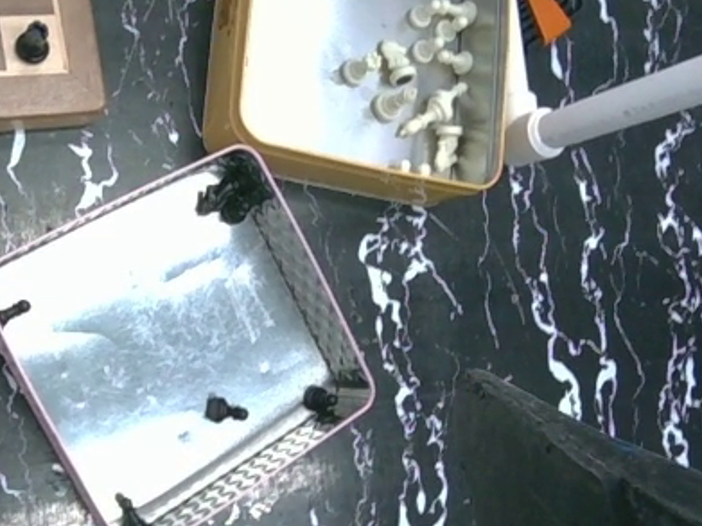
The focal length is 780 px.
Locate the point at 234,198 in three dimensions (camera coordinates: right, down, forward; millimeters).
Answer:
(-71, -39, 468)

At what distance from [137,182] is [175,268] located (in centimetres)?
5.6

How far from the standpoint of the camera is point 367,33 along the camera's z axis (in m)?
0.540

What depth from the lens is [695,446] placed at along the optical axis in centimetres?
65.9

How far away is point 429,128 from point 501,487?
17.51 inches

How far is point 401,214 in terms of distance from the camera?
21.36 inches

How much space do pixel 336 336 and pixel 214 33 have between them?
0.201 m

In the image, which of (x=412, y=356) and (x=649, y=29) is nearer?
(x=412, y=356)

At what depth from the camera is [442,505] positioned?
0.533m

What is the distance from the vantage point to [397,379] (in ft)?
1.728

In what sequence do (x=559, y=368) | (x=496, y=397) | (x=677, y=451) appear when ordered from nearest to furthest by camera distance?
(x=496, y=397) → (x=559, y=368) → (x=677, y=451)

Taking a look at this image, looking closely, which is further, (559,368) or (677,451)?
(677,451)

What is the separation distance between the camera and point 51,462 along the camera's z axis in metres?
0.409

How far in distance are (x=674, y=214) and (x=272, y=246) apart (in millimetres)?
365

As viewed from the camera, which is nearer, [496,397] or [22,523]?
[496,397]

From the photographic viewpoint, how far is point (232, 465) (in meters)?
0.455

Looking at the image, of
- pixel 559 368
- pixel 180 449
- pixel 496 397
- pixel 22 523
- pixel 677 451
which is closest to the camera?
pixel 496 397

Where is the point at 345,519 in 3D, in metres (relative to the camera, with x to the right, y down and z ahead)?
(-0.004, 0.164, 0.496)

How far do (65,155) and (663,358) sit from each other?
19.02 inches

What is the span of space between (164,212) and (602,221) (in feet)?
1.154

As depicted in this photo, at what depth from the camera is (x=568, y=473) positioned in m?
0.104

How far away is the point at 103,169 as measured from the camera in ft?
1.450

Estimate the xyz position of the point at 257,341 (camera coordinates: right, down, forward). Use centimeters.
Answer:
(-5.8, 4.9, 47.5)
